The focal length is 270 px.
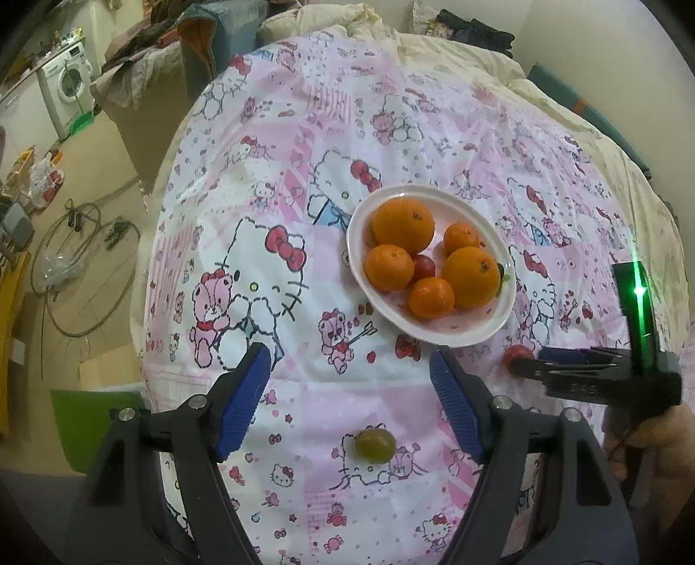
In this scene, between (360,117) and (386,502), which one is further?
(360,117)

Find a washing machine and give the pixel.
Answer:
[70,87]

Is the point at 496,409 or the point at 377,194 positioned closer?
the point at 496,409

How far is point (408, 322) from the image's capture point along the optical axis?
228mm

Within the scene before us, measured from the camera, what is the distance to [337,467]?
167 mm

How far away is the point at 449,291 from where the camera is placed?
0.756 feet

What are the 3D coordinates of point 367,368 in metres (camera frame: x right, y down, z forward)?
(0.016, 0.075, 0.215)

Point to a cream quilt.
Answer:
(435, 48)

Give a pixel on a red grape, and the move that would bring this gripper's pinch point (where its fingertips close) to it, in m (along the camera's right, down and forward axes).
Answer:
(424, 266), offset (0.074, -0.047, 0.124)

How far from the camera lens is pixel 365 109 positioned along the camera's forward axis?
39.8cm

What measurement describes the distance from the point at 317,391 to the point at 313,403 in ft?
0.03

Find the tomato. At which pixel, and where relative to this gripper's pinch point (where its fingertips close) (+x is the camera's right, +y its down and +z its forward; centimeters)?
(517, 354), offset (17.3, 4.3, 9.7)

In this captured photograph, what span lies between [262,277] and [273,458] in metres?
0.14

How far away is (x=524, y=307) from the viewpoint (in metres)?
0.27

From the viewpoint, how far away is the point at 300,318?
21.6 centimetres

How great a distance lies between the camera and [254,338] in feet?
0.65

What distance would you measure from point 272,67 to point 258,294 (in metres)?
0.38

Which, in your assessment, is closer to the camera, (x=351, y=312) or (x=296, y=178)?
(x=351, y=312)

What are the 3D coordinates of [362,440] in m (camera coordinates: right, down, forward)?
(0.010, 0.119, 0.171)

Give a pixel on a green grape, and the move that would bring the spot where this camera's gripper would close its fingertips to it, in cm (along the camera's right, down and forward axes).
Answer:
(375, 444), offset (1.9, 8.6, 3.7)

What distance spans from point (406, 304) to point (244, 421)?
19.6 centimetres

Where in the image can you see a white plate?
(482,333)

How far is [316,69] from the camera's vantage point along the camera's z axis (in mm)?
406
